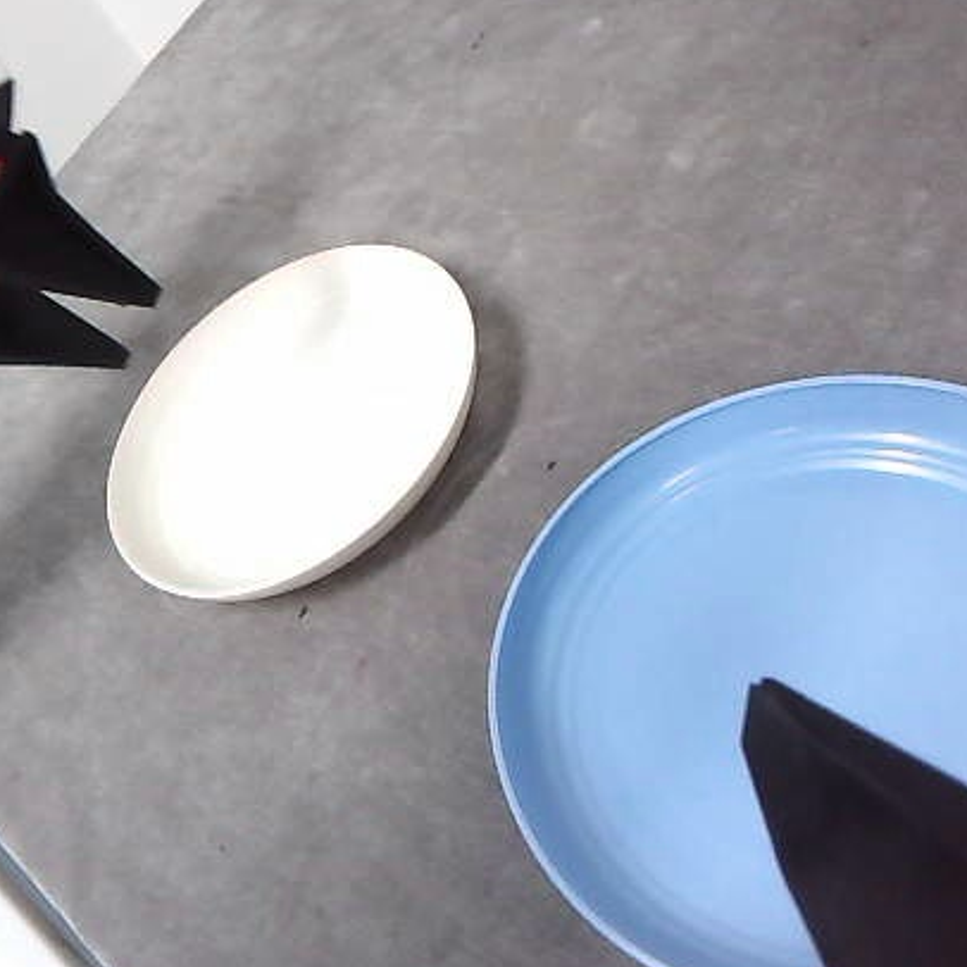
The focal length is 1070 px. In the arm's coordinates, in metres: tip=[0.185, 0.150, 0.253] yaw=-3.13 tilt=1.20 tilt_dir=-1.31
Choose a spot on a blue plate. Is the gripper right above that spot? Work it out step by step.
Blue plate: at (806, 651)
Spot straight below the gripper: below the picture
Offset right in the picture: about 0.029 m
Offset up in the picture: about 0.123 m
Picture right, in the arm's axes = (cos(yaw), sin(yaw)) = (cos(-3.13), sin(-3.13)) = (-1.000, -0.012)
Picture up, in the arm's axes = (-sin(yaw), cos(yaw)) = (0.012, -1.000)
Move = offset right * picture right + offset up * picture up = 0.029 * (-1.000, -0.012) + 0.123 * (0.012, -1.000) = (-0.028, -0.123) m
Target = tip + move = (0.185, 0.150) + (-0.028, -0.123) = (0.157, 0.027) m
Distance to move = sqrt((-0.028)^2 + (-0.123)^2) = 0.126 m
Lined up (within 0.02 m)? 0.126 >= 0.02, so no
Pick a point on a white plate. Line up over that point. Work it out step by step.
White plate: at (296, 415)
Spot straight below the gripper: below the picture
Offset right in the picture: about -0.159 m
Offset up in the picture: about 0.311 m
Picture right, in the arm's axes = (cos(yaw), sin(yaw)) = (cos(-3.13), sin(-3.13)) = (-1.000, -0.012)
Picture up, in the arm's axes = (-sin(yaw), cos(yaw)) = (0.012, -1.000)
Move = offset right * picture right + offset up * picture up = -0.159 * (-1.000, -0.012) + 0.311 * (0.012, -1.000) = (0.163, -0.309) m
Target = tip + move = (0.185, 0.150) + (0.163, -0.309) = (0.348, -0.159) m
Distance to move = sqrt(0.163^2 + (-0.309)^2) = 0.349 m
Already lined up (within 0.02 m)? 0.349 >= 0.02, so no
